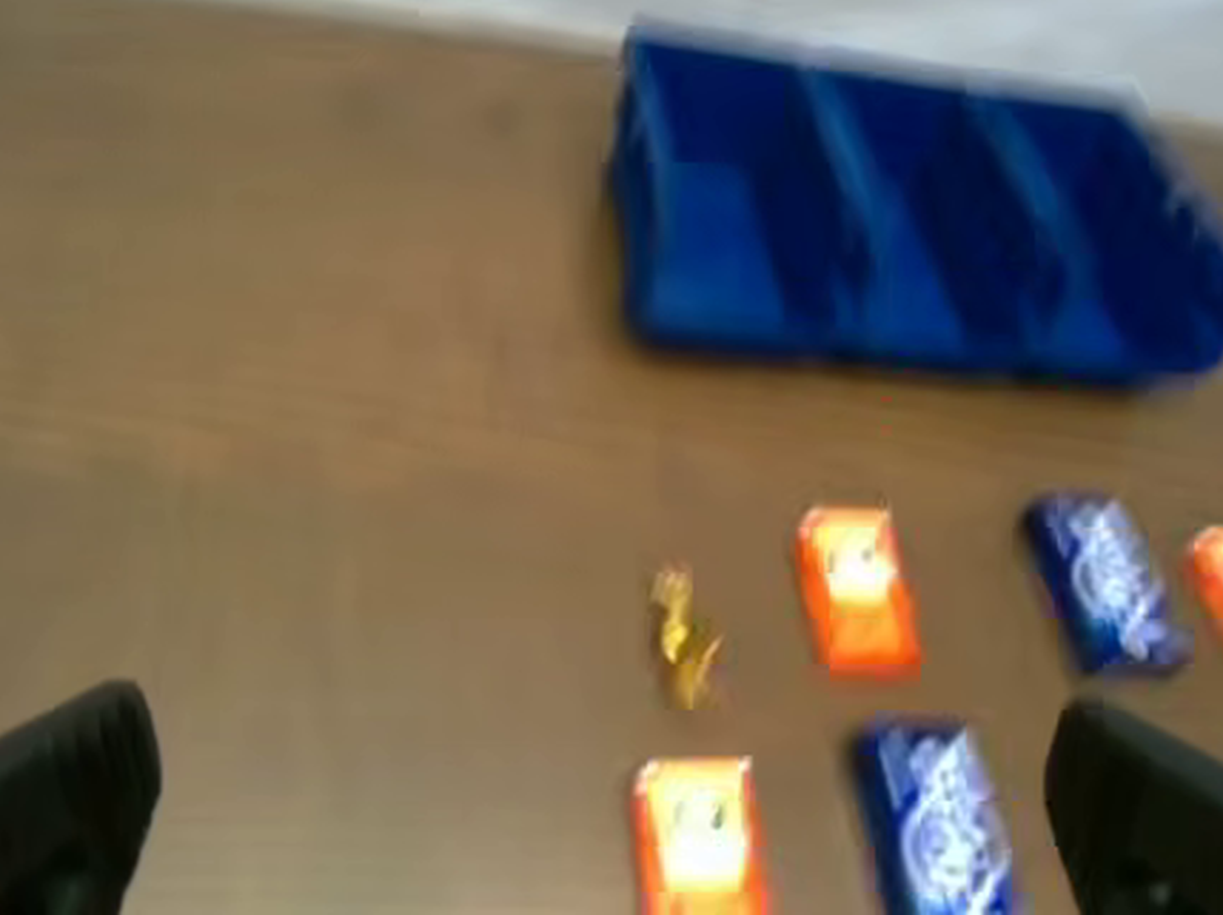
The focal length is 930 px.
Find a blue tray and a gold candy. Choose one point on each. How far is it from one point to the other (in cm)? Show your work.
Blue tray: pixel (947, 226), depth ~ 50.1 cm
Gold candy: pixel (688, 639), depth ~ 33.7 cm
Gap across the image ~ 24.3 cm
Depth gap = 50.1 - 33.7 = 16.4 cm
Total distance = sqrt(gap across the image**2 + depth gap**2) = sqrt(24.3**2 + 16.4**2) = 29.3 cm
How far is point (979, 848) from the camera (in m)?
0.303
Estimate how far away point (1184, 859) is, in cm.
6.9
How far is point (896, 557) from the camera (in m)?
0.383
